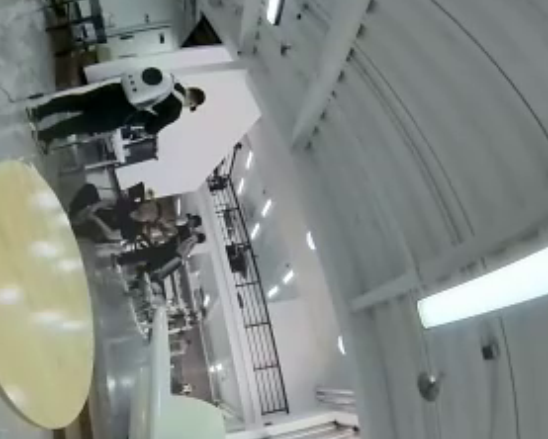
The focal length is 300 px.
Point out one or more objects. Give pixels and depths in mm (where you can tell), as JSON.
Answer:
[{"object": "plate", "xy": [157, 412]}, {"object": "table", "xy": [30, 293], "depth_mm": 397}]

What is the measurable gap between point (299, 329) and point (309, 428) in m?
2.348

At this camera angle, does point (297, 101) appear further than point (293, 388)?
No

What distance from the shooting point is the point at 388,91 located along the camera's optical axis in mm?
2423

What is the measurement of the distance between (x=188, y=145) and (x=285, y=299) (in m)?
4.302

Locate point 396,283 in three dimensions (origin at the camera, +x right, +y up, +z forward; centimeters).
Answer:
(91.5, -42.8, 230.1)

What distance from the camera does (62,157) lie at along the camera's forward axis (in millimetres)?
2868

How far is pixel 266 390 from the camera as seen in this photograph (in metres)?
6.470

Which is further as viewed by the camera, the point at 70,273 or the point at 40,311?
the point at 70,273

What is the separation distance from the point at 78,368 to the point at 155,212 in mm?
2417

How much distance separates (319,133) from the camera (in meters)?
3.411

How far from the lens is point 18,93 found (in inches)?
77.85

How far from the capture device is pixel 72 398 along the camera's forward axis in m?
0.450

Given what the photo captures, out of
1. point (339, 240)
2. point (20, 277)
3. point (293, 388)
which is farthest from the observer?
point (293, 388)

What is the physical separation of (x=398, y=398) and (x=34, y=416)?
2.895 metres

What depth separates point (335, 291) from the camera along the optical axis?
3.022 meters

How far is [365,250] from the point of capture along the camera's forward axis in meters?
2.940

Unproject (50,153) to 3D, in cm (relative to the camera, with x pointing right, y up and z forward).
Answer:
(-213.0, 81.8, 250.9)
